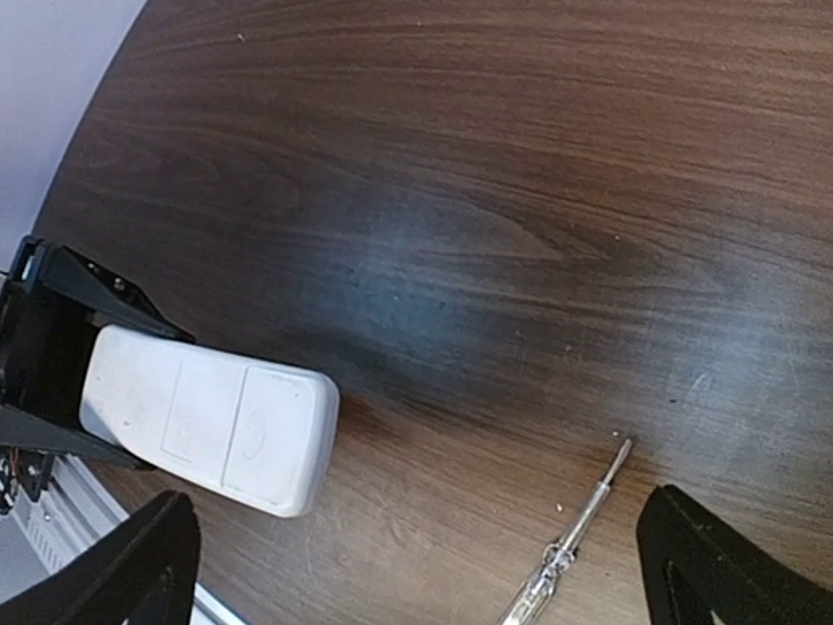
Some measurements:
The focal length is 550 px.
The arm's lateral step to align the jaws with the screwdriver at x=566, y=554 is 0.068 m right.
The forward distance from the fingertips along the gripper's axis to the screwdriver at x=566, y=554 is 0.073 m.
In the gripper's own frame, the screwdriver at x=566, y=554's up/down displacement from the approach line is 0.128 m down.
